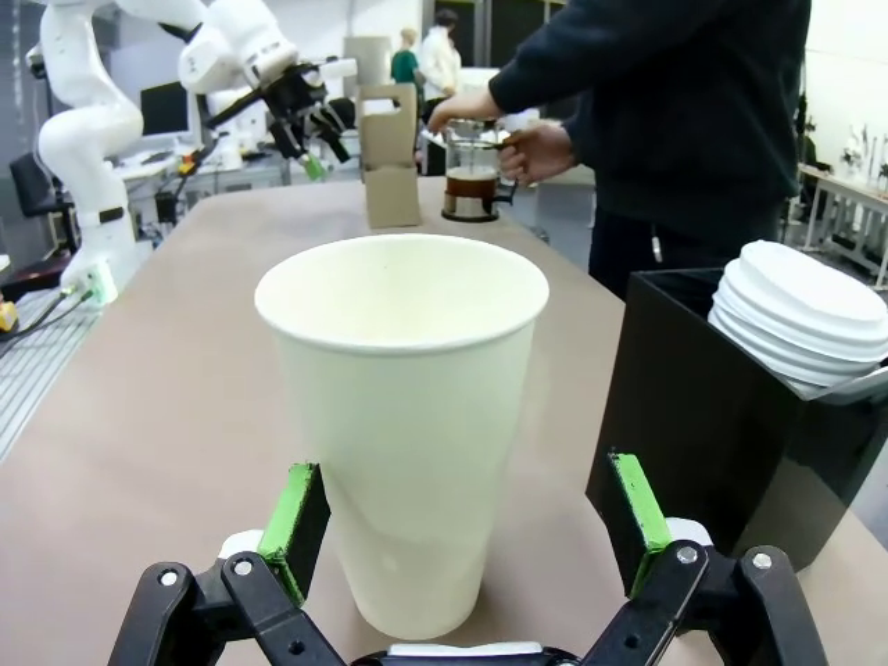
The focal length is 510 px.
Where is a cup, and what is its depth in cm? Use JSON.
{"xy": [404, 415], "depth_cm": 12.6}
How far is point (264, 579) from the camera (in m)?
0.09
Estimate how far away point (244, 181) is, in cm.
224.3
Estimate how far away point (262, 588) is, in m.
0.09
